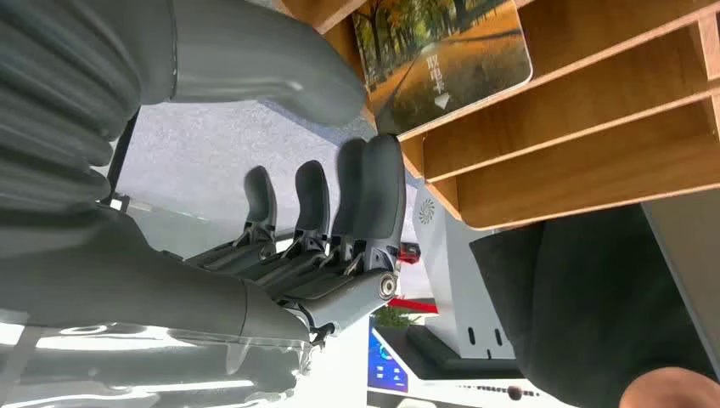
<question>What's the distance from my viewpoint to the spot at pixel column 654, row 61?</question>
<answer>108 mm</answer>
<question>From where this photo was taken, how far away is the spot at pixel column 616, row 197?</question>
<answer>128 mm</answer>
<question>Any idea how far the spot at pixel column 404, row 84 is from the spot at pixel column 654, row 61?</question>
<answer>74 mm</answer>
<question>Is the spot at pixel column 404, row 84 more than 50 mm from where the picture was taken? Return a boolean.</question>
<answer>True</answer>
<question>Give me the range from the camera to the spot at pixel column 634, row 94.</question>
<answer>109 mm</answer>
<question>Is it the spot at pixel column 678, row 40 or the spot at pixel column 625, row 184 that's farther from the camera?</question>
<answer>The spot at pixel column 625, row 184</answer>
